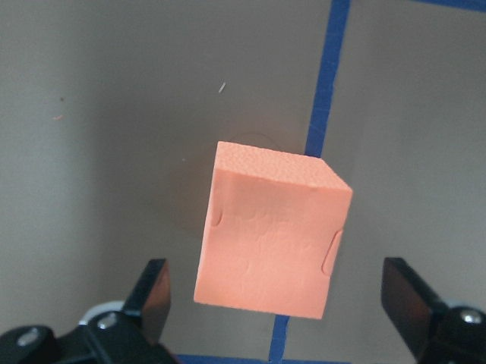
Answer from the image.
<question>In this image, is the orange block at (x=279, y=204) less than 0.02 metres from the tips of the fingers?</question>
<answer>Nope.</answer>
